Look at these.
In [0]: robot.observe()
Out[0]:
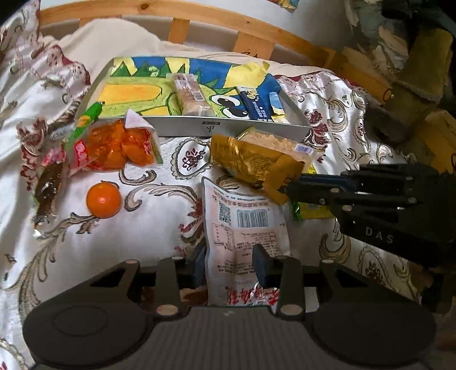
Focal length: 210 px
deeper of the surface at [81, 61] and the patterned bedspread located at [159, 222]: the surface at [81, 61]
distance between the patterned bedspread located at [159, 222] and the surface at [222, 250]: 5.8 centimetres
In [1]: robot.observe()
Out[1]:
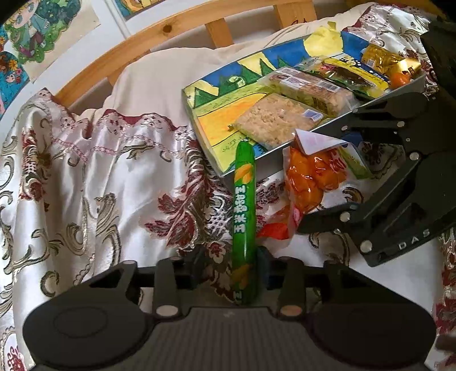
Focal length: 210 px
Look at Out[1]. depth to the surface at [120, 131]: 28.9 centimetres
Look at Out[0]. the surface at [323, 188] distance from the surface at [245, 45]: 55.2 centimetres
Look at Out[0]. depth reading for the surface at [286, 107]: 37.1 centimetres
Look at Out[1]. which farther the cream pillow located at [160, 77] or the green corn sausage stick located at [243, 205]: the cream pillow
